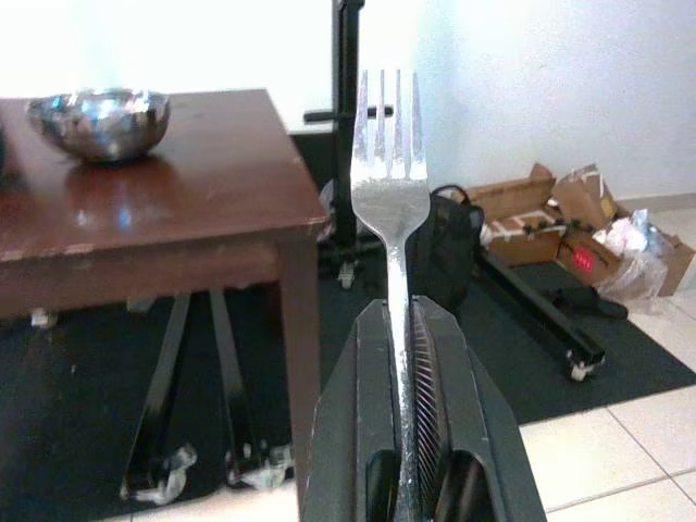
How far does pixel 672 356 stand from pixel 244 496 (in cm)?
112.7

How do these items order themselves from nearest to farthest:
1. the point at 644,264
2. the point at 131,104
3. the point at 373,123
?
the point at 373,123 < the point at 131,104 < the point at 644,264

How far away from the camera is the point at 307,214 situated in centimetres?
42.6

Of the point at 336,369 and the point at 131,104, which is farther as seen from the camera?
the point at 131,104

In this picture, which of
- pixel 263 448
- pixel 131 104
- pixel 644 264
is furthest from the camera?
pixel 644 264

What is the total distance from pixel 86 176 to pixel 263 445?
0.567 meters

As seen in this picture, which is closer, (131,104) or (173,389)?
(131,104)

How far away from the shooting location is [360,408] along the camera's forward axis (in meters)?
0.072

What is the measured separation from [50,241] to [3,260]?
3.6cm

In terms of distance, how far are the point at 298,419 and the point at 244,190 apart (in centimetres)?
30.6

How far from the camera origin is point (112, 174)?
512 millimetres

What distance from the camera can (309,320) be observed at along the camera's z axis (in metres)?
0.493

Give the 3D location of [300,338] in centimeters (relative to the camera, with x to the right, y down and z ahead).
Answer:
(-5.5, 9.4, 50.5)

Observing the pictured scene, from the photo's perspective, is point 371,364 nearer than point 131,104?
Yes

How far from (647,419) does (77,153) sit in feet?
3.983

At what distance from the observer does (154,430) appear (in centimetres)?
80.0

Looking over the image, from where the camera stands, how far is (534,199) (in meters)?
1.544

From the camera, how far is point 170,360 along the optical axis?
92.5cm

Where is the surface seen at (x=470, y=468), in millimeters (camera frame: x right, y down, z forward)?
(18, 32, 67)

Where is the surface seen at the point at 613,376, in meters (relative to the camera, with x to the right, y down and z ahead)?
(0.662, 0.300, 1.098)

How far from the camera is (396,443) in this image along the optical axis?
0.069 metres

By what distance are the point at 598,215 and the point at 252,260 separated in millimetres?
1327

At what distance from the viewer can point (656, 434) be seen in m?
0.969
